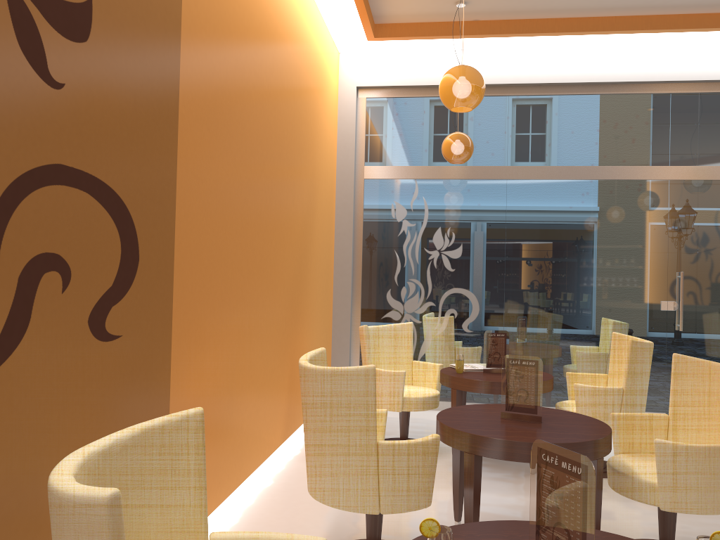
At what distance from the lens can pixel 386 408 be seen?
16.3 feet

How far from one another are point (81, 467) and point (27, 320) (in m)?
0.70

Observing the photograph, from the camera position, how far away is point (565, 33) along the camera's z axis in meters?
6.12

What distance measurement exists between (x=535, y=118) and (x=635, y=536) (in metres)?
4.44

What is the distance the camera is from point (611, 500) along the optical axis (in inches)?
159

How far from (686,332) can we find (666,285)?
512 millimetres

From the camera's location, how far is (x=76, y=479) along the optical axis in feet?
4.19

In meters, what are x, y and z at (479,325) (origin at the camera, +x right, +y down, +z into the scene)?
(1.28, 0.59, 6.68)

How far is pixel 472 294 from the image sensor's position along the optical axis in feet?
22.0

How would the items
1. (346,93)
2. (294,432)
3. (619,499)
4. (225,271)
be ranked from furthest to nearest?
(346,93) > (294,432) > (619,499) > (225,271)

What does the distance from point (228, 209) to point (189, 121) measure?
0.66 meters

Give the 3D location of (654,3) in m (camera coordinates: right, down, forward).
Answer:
(2.71, -2.45, 5.74)

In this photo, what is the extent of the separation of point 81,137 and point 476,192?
511 cm

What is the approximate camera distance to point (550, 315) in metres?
6.58

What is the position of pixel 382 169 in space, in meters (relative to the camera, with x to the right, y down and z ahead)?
(0.25, -1.11, 6.84)

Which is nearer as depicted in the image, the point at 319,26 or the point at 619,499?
the point at 619,499

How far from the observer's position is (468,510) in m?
2.93

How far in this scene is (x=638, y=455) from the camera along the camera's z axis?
3.42m

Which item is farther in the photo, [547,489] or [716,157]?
[716,157]

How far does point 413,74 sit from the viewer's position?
22.1ft

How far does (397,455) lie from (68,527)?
1828 mm

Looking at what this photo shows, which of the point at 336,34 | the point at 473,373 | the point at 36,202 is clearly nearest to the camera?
the point at 36,202
